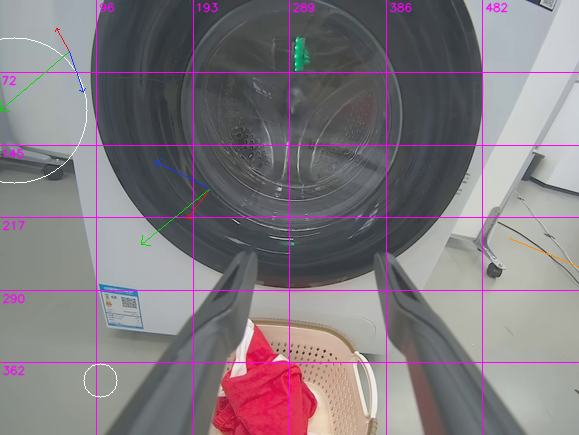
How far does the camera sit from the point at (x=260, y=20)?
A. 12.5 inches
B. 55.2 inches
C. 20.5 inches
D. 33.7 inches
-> A
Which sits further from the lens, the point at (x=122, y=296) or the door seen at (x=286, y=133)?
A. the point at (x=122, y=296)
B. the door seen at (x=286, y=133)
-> A
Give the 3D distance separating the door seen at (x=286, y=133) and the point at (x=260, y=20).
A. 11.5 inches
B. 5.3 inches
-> B
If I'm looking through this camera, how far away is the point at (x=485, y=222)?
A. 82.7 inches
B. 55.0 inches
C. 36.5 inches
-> C
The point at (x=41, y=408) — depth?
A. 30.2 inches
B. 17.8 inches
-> B
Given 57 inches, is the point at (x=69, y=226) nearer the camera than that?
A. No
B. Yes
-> B
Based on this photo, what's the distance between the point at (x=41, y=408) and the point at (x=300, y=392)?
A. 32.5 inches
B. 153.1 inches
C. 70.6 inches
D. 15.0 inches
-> D
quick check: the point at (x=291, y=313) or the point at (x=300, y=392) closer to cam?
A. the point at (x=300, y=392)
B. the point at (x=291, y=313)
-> A
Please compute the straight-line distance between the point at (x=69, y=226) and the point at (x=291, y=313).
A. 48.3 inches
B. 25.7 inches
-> B
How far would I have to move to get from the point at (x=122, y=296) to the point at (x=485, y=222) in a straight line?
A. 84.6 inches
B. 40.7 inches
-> B
